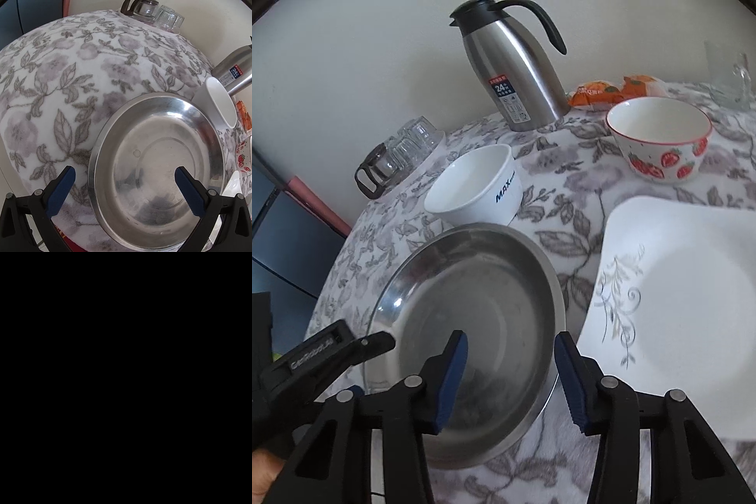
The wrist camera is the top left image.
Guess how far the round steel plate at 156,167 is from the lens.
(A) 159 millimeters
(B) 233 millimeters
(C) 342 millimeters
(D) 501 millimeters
A
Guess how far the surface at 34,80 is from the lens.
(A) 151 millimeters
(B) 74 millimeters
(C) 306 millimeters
A
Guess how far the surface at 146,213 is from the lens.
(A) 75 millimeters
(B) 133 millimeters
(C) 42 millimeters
B
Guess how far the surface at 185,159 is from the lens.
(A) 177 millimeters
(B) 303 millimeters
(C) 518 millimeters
A
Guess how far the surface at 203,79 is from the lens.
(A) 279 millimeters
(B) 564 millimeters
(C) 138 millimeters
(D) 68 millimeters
A
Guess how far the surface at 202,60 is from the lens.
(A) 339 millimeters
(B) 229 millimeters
A
